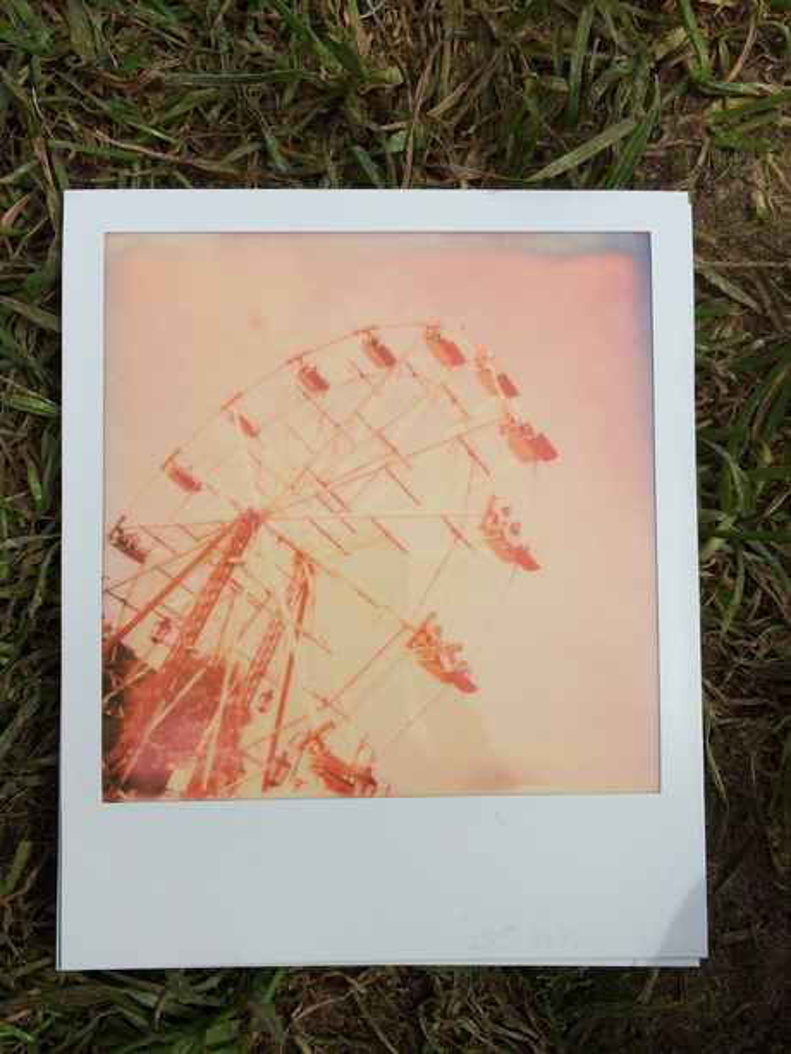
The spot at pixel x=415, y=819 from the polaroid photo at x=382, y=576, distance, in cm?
Approximately 3 cm
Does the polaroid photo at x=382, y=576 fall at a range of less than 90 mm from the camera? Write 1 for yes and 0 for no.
0
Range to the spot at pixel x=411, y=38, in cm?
Approximately 19 cm
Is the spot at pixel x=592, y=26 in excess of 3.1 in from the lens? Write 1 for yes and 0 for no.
1
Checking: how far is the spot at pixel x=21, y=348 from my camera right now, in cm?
Approximately 19 cm
